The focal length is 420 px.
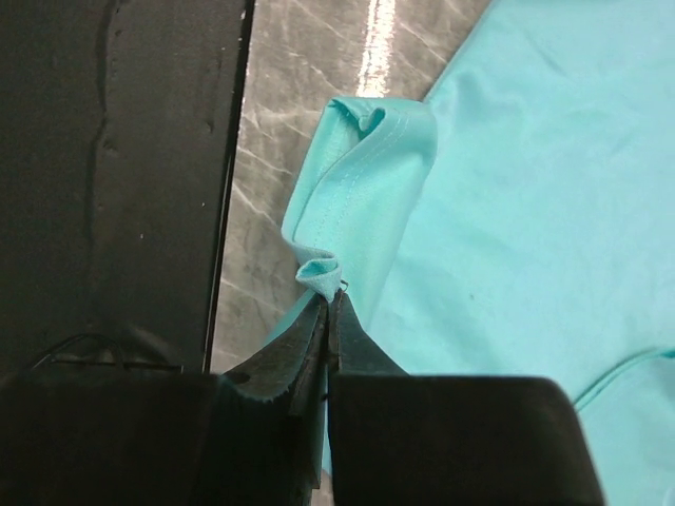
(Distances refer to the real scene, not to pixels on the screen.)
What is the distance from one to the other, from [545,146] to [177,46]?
227 mm

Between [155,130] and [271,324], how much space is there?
12.4cm

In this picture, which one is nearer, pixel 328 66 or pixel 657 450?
pixel 328 66

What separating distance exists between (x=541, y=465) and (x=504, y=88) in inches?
10.59

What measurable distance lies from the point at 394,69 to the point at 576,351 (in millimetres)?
224

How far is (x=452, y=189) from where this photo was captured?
25.6 centimetres

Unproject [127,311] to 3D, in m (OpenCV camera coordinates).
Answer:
(-0.120, 0.033, 0.225)

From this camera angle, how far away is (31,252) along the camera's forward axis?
0.697 feet

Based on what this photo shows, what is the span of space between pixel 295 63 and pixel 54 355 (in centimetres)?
20.6

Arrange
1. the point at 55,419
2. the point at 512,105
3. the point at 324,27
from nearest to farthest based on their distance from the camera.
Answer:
the point at 55,419 → the point at 324,27 → the point at 512,105

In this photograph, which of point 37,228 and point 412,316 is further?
point 412,316

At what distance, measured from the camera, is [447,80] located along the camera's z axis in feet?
0.816

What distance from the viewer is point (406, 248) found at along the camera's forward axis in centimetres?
25.4

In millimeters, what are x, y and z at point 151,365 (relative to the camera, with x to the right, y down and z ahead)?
(-109, 64, 232)

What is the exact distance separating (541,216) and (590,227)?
0.038 metres

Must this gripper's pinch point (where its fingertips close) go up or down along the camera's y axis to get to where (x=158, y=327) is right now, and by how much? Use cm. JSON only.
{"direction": "down", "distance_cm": 2.4}

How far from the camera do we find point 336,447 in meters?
0.032

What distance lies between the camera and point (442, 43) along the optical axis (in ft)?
0.808

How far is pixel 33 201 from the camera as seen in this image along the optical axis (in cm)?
21.0

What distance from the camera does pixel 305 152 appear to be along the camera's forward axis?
23.7 centimetres

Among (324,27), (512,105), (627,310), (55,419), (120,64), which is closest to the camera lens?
(55,419)

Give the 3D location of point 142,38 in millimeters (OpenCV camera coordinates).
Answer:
(-105, -110, 212)

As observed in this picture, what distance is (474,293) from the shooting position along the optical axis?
26.6 centimetres

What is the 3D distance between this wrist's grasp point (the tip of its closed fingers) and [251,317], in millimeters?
105

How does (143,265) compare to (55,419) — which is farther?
(143,265)

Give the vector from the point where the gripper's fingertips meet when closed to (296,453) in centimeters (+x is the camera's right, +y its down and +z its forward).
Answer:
(-0.1, 1.0, -9.2)

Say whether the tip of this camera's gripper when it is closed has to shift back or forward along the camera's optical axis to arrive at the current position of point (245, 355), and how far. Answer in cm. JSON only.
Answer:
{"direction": "forward", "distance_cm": 9.2}
